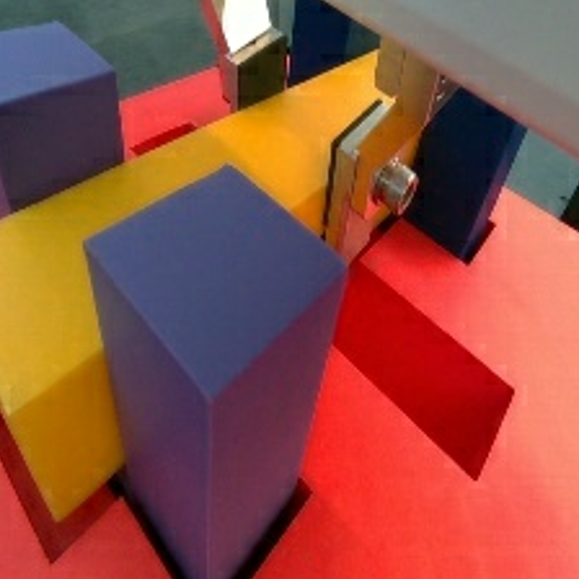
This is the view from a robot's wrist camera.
Input: Can you tell me which is farther away, the surface at (213, 102) or the surface at (241, 228)?
Output: The surface at (213, 102), I'd say.
Input: Camera-to-surface at (228, 301) range? Report lengths in centimeters.
Output: Close to 5.6 centimeters.
Input: Where along the depth axis is the surface at (63, 47), counting from the camera? Report lengths in centimeters.
Output: 9.8 centimeters, roughly.
Input: I need the actual distance from the surface at (213, 102) to the surface at (228, 301), not the on-screen one. Report lengths in centimeters.
Output: About 17.8 centimeters.
Input: Give the depth of the surface at (81, 342) relative to the camera. Report lengths in centimeters.
Output: It's 7.2 centimeters away.
Input: Can you estimate how far the surface at (81, 342) is from the surface at (63, 47)? Report lengths in centimeters.
Output: Straight line: 6.2 centimeters.
